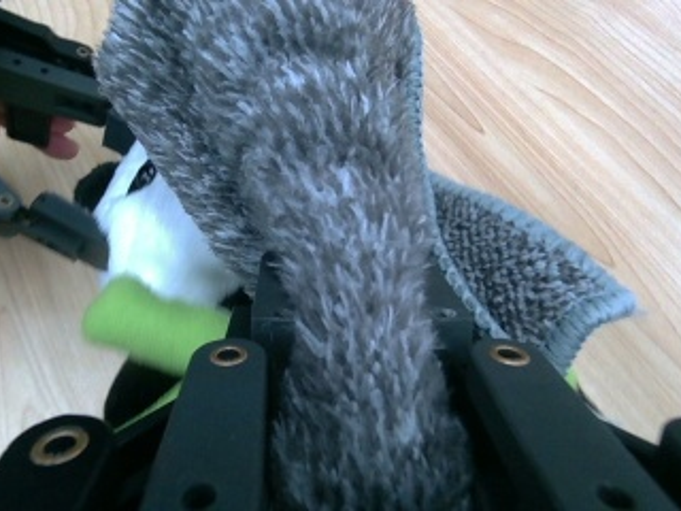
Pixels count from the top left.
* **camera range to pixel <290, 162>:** 0.085 metres
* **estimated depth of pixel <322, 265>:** 0.080 metres
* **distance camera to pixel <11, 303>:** 0.238 metres
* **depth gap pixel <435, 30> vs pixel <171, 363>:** 0.205 metres
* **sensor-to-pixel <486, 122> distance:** 0.274 metres
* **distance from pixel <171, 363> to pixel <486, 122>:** 0.235 metres
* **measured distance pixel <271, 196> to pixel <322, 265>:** 0.017 metres
